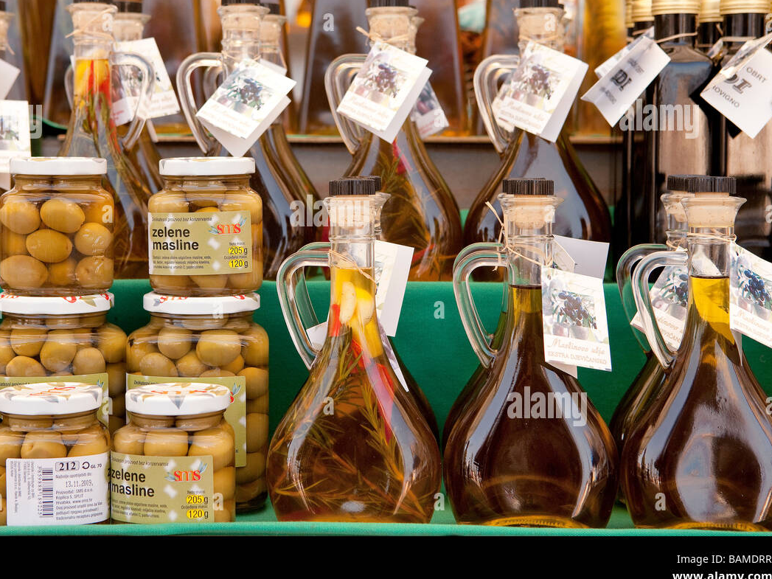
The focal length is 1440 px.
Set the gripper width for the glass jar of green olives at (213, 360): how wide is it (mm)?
91 millimeters
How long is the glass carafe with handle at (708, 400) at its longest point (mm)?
203 millimeters
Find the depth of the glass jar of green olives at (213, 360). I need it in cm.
87.4 centimeters
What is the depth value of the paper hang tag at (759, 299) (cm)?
87.9 centimeters
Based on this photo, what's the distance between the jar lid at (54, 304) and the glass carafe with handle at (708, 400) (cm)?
39.3 centimeters
